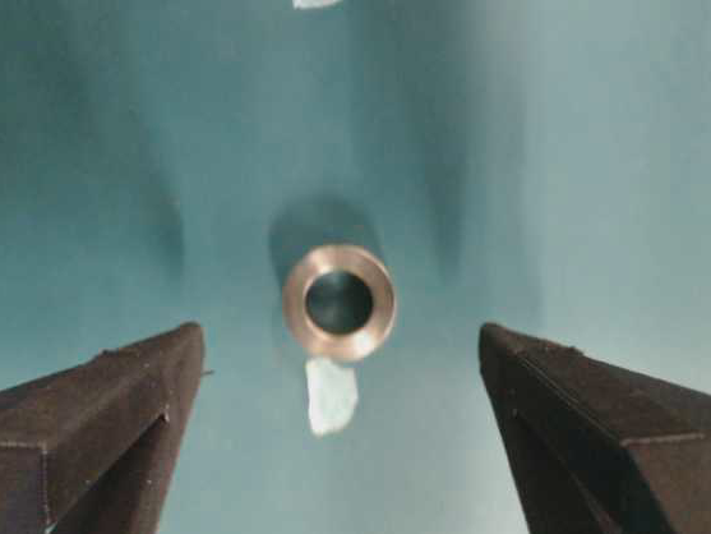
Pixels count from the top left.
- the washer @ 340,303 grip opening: 2.3 cm
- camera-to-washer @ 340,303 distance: 17.4 cm
